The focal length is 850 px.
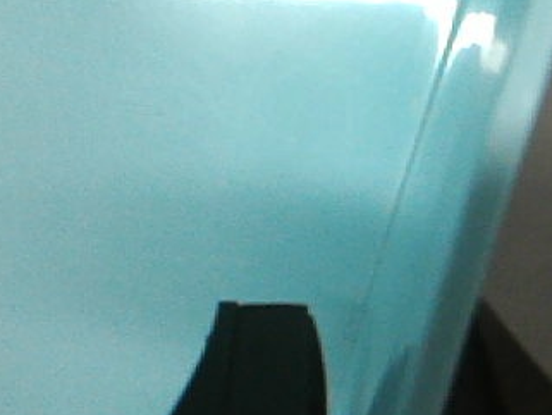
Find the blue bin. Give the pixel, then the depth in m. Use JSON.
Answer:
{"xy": [107, 55], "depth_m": 0.194}

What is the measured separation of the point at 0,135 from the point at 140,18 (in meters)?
0.041

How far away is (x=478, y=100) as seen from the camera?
127 millimetres

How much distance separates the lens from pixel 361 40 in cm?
19.3

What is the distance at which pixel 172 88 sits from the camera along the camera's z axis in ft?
0.634

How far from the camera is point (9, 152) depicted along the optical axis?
19.7cm

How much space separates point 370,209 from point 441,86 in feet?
0.108

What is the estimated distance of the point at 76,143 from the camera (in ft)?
0.644

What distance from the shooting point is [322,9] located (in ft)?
0.631

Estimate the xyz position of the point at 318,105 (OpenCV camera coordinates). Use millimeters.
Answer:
(10, -23, 194)

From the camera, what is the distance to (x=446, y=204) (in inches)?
5.49

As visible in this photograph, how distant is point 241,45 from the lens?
19.1cm

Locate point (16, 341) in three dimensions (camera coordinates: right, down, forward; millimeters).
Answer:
(-58, 30, 203)

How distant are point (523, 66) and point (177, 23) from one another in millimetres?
119

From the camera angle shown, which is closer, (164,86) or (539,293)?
(164,86)

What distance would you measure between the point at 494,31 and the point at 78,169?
102 mm
